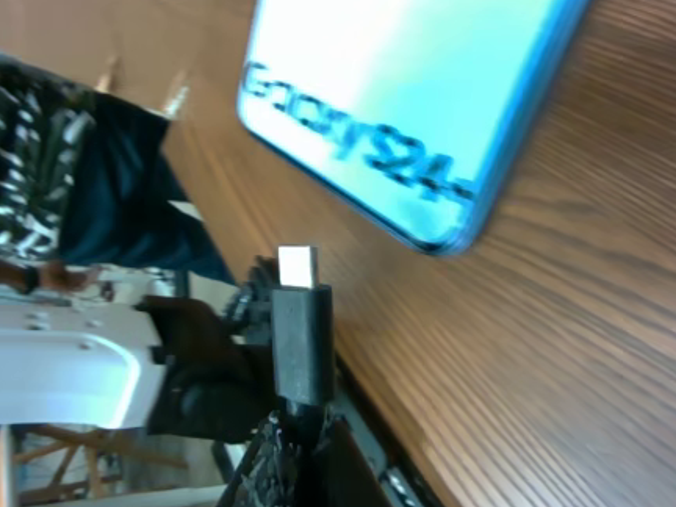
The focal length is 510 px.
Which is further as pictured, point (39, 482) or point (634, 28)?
point (39, 482)

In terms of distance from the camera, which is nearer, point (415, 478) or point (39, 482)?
point (415, 478)

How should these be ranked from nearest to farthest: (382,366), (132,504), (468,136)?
1. (468,136)
2. (382,366)
3. (132,504)

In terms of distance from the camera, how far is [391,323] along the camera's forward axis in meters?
0.389

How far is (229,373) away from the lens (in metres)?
0.318

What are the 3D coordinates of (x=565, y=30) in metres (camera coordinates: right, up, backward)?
(0.034, 0.033, -0.077)

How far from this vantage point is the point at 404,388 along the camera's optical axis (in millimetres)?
370

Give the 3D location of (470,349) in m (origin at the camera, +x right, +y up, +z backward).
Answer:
(0.086, -0.063, -0.335)

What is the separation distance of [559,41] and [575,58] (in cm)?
27.7

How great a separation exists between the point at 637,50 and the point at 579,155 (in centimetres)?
6.3

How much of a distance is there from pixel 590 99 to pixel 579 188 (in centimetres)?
5.4

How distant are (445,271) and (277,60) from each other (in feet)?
0.862

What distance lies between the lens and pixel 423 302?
14.55 inches

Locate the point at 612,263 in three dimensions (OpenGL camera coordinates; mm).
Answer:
(149, -6, -280)

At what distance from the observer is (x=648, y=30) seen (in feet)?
0.941

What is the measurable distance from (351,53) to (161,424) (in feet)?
0.902

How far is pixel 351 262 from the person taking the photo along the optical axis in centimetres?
43.4

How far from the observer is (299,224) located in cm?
49.7

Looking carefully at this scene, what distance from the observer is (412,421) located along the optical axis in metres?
0.359

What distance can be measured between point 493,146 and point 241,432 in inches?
11.92

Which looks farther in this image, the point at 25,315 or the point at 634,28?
the point at 634,28

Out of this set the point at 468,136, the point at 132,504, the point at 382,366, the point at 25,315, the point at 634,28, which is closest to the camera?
the point at 468,136

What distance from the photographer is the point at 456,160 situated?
8.9cm
